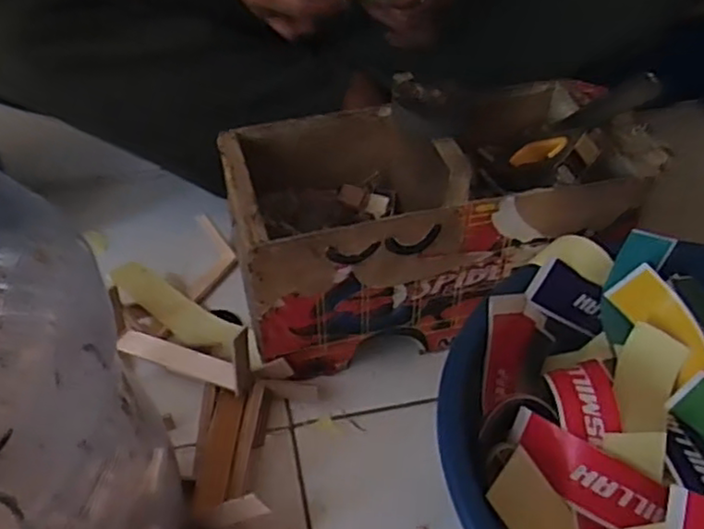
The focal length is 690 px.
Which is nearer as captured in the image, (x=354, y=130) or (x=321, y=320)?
(x=321, y=320)

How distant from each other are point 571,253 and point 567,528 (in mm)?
205

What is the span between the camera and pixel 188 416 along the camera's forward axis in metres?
0.617

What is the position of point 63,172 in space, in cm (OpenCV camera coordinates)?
(-34.6, -11.0, 83.1)

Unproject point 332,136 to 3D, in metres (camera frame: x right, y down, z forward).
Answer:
(-0.019, -0.120, 0.651)

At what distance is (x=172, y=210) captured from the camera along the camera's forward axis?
0.847 meters

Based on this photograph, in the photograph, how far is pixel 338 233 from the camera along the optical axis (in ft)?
1.753

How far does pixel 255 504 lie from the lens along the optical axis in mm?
497

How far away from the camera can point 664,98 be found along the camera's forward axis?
991 mm

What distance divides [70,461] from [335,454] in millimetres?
291

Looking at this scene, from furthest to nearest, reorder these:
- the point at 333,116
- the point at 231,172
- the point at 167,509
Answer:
the point at 333,116 > the point at 231,172 > the point at 167,509

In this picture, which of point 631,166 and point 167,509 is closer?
point 167,509

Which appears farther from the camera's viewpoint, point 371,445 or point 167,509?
point 371,445

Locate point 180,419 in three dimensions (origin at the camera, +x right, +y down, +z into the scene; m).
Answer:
(-0.153, 0.138, 0.617)

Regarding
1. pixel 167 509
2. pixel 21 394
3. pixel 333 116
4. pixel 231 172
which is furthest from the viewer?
pixel 333 116

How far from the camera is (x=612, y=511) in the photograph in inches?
18.26

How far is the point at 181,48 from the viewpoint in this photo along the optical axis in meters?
0.663

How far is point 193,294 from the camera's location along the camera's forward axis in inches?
27.97

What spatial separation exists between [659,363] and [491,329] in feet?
0.438

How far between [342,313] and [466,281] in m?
0.112

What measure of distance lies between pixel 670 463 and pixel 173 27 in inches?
22.02

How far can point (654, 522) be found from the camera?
44.1 centimetres

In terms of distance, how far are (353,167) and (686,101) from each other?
1.872ft
